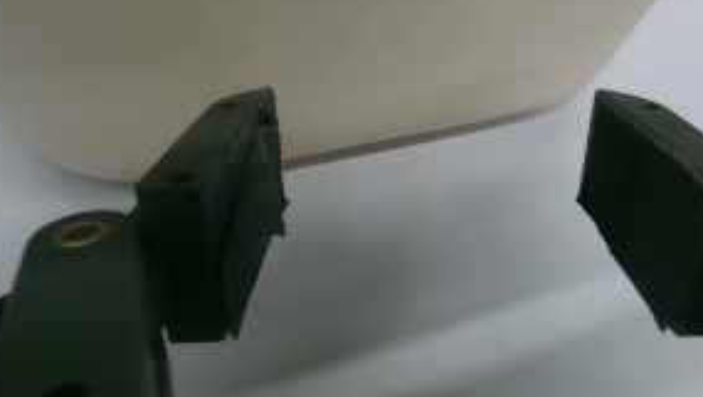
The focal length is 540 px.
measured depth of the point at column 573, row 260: 14.1 centimetres.
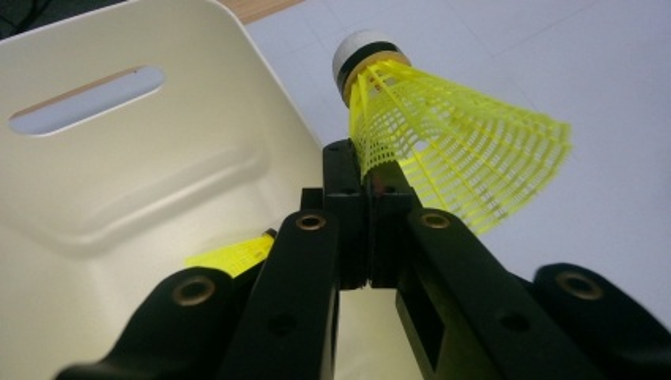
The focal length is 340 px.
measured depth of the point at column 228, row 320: 6.0 centimetres.
